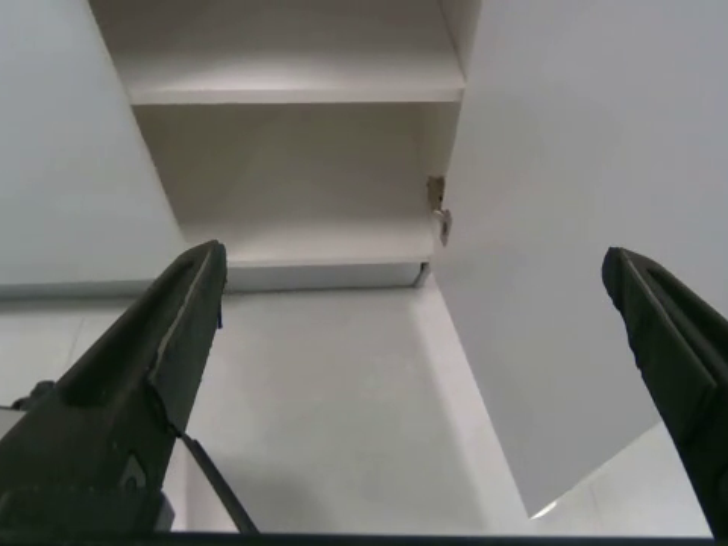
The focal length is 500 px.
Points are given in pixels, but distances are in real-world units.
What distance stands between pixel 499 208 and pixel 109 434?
0.472 m

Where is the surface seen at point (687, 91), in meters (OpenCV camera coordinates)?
(0.172, -0.096, 0.255)

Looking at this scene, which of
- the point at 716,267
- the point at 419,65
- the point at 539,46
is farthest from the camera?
the point at 419,65

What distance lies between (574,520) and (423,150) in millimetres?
582

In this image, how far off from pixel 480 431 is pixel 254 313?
1.331ft

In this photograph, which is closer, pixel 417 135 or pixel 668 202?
pixel 668 202

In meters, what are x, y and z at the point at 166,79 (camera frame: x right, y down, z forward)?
(-0.213, -0.208, 0.537)

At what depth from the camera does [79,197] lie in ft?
2.043

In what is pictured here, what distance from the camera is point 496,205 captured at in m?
0.509

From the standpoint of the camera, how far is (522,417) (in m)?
0.531

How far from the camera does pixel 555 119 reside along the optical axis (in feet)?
1.238

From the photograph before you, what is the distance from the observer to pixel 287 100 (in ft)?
1.780

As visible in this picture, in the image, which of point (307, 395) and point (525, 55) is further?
point (307, 395)

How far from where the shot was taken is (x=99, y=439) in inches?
2.79

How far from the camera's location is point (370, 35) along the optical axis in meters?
0.600

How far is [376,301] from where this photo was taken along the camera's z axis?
84.6 cm

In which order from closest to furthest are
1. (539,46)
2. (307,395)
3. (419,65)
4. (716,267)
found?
1. (716,267)
2. (539,46)
3. (419,65)
4. (307,395)

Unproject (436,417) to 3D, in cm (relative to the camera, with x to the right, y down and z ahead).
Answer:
(10.6, 21.5, 73.1)

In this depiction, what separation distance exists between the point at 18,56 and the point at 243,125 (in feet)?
1.498

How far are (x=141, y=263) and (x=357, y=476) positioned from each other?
43.2 cm

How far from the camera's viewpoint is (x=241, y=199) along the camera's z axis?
815mm

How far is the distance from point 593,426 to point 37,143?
0.633 m

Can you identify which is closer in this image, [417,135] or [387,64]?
[387,64]
